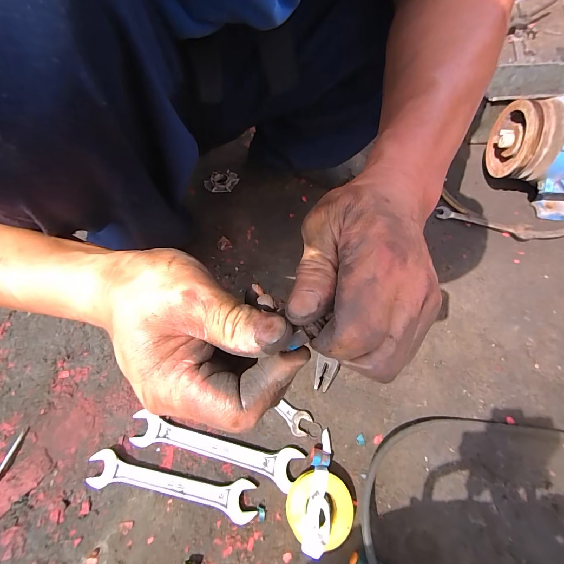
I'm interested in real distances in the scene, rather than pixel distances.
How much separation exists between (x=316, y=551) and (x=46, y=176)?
400 millimetres

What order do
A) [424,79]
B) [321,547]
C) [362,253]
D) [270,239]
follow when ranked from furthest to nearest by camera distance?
[270,239], [321,547], [424,79], [362,253]

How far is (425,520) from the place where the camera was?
364 millimetres

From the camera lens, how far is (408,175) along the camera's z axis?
198mm

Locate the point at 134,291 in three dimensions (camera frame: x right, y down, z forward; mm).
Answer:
(-70, 5, 152)

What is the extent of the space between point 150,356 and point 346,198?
12.2 cm

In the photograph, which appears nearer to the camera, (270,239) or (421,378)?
(421,378)

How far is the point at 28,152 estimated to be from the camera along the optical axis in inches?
4.74

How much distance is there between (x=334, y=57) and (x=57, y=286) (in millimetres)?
392

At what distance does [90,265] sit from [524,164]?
62.0cm

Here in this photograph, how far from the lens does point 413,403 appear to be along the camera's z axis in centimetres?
42.1

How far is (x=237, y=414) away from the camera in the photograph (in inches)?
5.54

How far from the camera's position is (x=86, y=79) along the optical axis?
115 mm

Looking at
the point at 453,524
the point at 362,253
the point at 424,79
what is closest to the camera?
the point at 362,253

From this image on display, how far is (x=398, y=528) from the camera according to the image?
36.1cm

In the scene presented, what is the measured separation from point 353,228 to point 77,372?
0.45 metres

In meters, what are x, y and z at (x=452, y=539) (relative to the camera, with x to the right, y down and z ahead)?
(0.192, 0.290, 0.357)

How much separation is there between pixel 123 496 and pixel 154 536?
55 mm

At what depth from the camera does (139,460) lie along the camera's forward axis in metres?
0.39

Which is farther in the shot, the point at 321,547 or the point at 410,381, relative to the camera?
the point at 410,381

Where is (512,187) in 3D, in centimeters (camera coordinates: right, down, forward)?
(42.9, -17.7, 59.1)

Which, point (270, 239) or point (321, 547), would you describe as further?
point (270, 239)

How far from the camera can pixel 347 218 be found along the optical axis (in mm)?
158
